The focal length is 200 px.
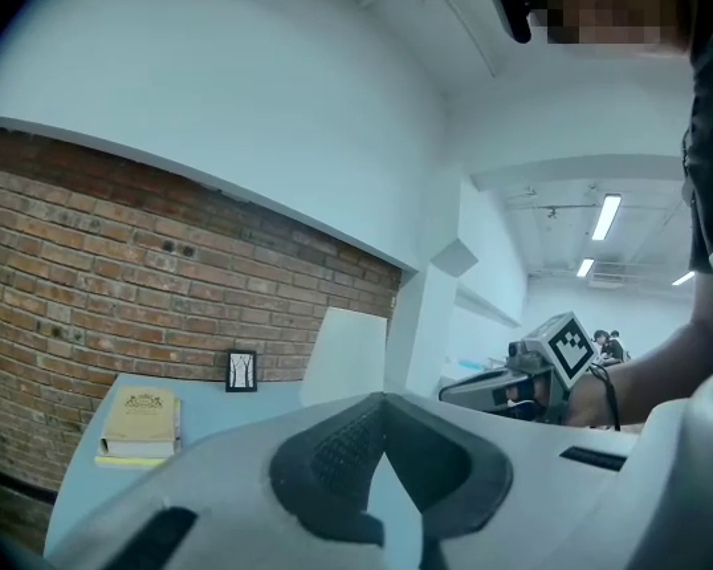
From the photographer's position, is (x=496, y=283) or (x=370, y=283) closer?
(x=370, y=283)

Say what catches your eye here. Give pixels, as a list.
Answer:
- lamp shade (345, 357)

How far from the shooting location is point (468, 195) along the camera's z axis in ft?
3.68

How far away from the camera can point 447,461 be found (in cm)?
5.6

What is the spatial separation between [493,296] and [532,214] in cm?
178.6

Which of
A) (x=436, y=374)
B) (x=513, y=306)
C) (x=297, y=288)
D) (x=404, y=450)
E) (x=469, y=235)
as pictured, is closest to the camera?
(x=404, y=450)

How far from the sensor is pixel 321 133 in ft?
2.38

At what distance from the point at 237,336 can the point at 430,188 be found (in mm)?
1344

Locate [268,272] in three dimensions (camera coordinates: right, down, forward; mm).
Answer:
(-350, -51, 773)

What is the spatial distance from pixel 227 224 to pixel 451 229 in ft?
3.56

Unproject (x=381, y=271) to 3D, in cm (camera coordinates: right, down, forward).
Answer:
(14.1, -8.2, 115.0)

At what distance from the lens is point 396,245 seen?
1027 millimetres

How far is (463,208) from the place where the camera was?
1067 millimetres

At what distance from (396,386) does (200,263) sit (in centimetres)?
109.9

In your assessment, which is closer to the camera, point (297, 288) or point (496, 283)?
point (297, 288)

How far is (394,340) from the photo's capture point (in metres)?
1.18

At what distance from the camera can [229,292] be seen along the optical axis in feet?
2.25

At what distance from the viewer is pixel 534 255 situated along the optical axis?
11.802 feet
